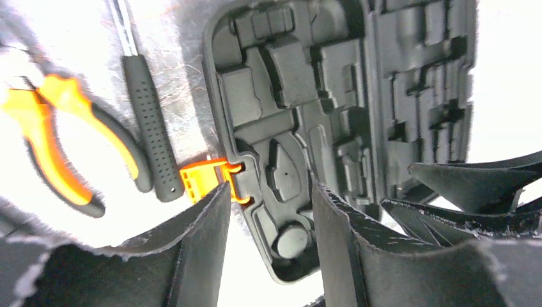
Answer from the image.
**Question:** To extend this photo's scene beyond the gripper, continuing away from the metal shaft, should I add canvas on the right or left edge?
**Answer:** right

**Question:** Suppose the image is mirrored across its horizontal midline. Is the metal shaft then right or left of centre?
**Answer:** left

